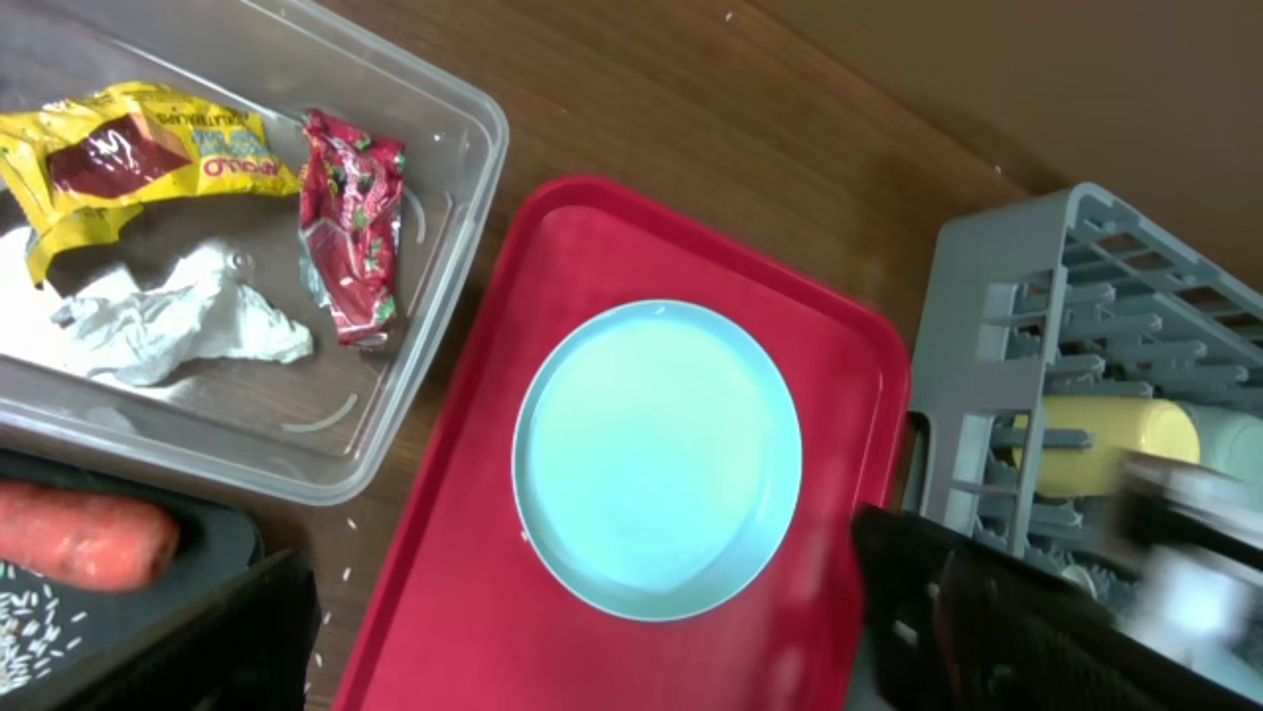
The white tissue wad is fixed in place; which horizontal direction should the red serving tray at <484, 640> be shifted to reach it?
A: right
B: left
B
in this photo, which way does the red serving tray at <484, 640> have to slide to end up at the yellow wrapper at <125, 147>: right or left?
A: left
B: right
A
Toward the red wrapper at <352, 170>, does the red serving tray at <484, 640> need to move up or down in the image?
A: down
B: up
B
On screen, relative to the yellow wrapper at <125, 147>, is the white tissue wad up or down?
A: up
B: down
B
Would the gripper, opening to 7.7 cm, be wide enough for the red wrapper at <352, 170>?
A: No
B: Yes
B
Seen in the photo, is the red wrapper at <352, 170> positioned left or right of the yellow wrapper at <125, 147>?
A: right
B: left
A
